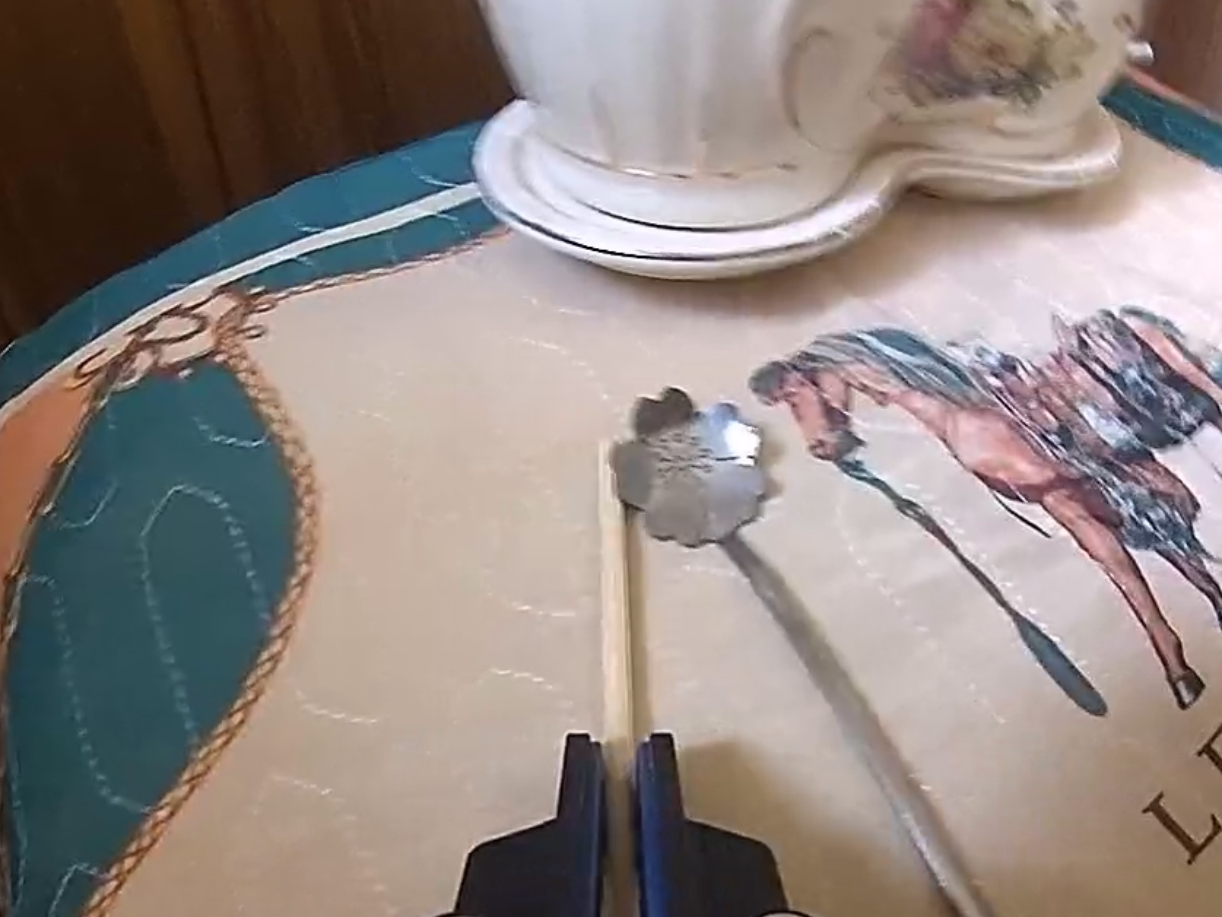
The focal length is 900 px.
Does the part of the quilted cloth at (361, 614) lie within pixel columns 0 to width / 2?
yes
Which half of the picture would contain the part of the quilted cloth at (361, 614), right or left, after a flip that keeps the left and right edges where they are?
left
